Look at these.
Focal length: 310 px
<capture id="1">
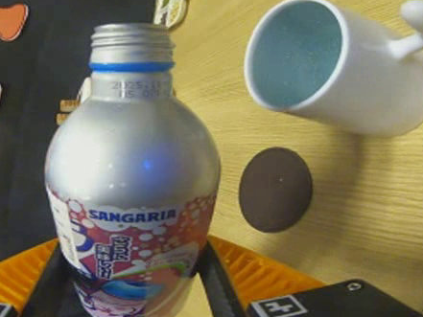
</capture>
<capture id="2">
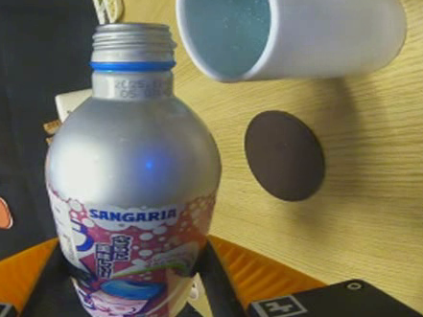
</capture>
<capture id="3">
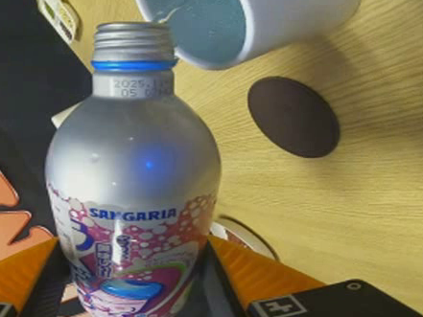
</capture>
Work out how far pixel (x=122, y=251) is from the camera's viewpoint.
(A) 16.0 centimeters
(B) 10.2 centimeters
(B) 10.2 centimeters
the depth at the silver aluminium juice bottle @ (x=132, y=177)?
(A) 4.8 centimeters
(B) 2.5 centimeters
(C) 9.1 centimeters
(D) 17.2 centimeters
(C) 9.1 centimeters
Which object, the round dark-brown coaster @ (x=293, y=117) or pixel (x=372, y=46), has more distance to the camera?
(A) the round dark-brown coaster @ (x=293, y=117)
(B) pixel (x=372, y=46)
(A) the round dark-brown coaster @ (x=293, y=117)
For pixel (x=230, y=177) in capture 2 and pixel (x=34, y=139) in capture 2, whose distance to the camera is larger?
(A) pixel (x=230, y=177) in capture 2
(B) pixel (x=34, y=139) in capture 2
(B) pixel (x=34, y=139) in capture 2
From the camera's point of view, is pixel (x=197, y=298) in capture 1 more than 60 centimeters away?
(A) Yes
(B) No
(B) No
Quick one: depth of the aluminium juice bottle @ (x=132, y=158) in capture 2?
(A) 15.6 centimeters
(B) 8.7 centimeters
(B) 8.7 centimeters
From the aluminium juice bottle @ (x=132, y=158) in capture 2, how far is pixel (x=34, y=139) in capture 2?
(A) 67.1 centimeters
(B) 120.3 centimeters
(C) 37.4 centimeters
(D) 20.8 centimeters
(A) 67.1 centimeters
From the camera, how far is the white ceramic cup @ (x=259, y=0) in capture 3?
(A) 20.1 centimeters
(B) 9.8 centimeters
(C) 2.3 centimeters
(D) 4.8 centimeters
(B) 9.8 centimeters
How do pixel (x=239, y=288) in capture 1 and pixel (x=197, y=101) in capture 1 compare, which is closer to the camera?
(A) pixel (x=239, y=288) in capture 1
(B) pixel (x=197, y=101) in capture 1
(A) pixel (x=239, y=288) in capture 1
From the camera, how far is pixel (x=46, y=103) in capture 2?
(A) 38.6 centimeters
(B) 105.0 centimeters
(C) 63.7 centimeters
(C) 63.7 centimeters
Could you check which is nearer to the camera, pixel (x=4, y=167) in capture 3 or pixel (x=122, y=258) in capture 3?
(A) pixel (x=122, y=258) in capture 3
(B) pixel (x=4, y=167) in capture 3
(A) pixel (x=122, y=258) in capture 3
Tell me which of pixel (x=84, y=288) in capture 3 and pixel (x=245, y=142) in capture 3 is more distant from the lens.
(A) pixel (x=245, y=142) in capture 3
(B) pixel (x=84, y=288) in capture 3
(A) pixel (x=245, y=142) in capture 3
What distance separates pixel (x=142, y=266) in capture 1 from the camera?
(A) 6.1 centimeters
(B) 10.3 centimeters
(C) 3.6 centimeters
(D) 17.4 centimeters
(B) 10.3 centimeters
